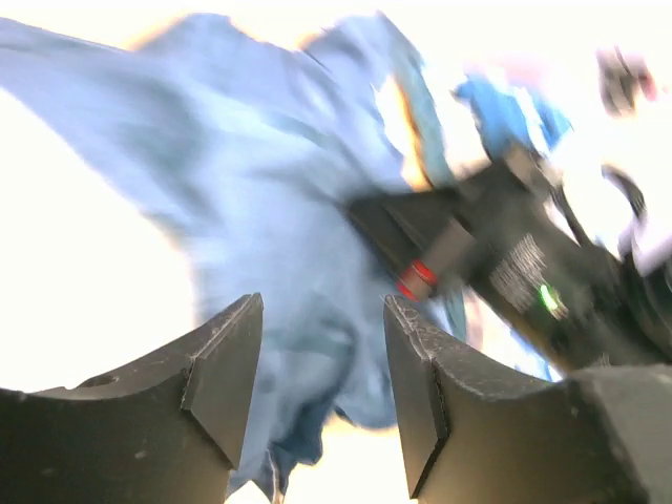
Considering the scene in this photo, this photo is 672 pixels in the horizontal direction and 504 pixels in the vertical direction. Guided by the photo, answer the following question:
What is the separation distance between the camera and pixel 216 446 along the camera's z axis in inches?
3.86

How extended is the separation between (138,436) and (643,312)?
0.688ft

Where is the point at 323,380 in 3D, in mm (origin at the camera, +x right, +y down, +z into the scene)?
(-10, 84, 281)

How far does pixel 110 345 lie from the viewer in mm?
218

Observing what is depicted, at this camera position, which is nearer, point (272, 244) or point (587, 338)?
point (587, 338)

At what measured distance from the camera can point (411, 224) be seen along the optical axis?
0.846ft

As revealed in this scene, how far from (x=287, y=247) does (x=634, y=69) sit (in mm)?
206

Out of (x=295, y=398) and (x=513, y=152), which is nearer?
(x=513, y=152)

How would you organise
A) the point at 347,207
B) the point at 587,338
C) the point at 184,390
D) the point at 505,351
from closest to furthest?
the point at 184,390
the point at 587,338
the point at 347,207
the point at 505,351

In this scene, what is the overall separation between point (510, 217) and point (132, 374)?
0.188 m

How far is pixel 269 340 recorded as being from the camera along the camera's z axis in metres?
0.251

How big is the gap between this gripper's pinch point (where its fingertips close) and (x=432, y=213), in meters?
0.125

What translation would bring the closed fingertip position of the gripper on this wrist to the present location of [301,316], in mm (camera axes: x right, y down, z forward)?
(-18, 21, 115)

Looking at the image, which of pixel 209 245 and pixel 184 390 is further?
pixel 209 245

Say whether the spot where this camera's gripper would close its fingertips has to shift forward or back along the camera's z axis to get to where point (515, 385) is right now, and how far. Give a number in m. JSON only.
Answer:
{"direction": "back", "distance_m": 0.081}

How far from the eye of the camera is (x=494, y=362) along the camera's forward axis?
0.086m

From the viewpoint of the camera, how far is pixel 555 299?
20.0 cm

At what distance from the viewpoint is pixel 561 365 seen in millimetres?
203

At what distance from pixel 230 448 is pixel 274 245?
15.8 centimetres

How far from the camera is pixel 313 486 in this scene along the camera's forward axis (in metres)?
0.307

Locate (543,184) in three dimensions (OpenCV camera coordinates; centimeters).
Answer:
(10.2, -3.7, 20.4)

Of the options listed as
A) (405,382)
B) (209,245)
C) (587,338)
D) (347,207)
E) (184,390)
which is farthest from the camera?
(347,207)

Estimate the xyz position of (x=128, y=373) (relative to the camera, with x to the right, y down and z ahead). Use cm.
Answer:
(-4.1, 2.2, 7.9)

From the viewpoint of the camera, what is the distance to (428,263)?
228 mm

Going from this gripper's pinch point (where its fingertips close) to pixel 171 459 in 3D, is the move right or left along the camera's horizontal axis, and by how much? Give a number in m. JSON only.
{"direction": "left", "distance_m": 0.024}

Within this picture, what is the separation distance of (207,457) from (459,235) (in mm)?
170

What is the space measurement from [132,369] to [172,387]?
1.5 cm
